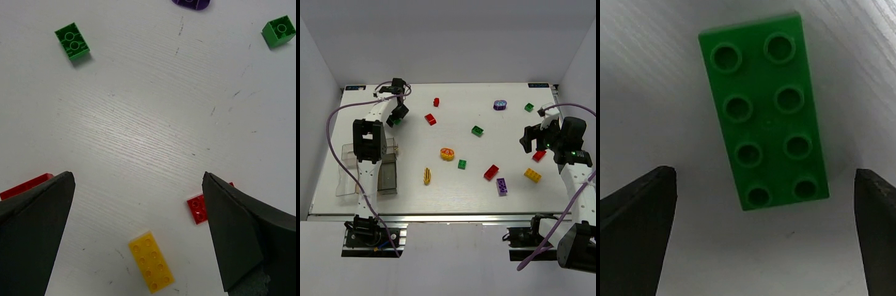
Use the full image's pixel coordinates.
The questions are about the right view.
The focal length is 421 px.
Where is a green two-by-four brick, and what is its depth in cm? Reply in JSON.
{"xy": [765, 119], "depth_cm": 13.3}
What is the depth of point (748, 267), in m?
0.170
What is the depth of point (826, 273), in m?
0.171
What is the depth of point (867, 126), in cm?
14.6
